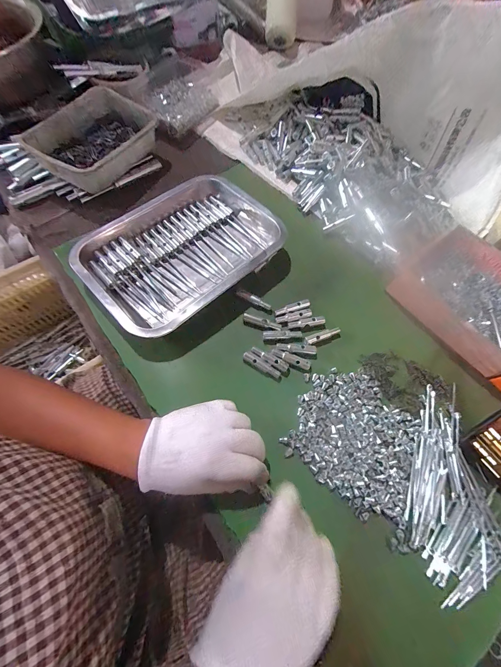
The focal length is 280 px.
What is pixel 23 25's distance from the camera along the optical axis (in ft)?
1.729

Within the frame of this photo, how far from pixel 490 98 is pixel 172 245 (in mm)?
517

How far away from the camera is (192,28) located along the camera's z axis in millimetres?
643

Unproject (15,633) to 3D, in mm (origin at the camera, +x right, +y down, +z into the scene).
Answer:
(-136, 173, 161)

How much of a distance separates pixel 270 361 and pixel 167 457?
0.517 feet

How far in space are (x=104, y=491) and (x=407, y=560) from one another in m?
0.319

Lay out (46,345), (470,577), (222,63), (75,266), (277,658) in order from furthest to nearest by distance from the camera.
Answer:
(46,345), (222,63), (75,266), (470,577), (277,658)

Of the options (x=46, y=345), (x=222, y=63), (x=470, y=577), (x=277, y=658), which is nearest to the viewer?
(x=277, y=658)

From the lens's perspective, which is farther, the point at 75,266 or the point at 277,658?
the point at 75,266

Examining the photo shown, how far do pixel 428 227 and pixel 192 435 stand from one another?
45.5cm

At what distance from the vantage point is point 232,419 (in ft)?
0.930

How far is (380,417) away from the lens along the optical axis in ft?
1.091

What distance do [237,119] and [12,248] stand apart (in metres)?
0.855

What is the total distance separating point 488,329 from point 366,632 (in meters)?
0.364

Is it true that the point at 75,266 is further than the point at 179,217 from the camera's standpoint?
No

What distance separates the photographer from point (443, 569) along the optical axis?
27.6 centimetres

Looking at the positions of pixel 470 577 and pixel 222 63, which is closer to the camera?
pixel 470 577

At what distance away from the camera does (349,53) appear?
0.436 m

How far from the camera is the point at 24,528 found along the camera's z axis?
193mm

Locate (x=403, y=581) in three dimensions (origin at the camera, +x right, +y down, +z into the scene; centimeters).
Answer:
(15.1, 24.5, 27.6)

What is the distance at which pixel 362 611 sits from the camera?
27.2 centimetres

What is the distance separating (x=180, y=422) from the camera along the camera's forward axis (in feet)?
0.912

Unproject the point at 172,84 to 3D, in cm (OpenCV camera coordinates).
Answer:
(-15.1, -48.2, 54.0)
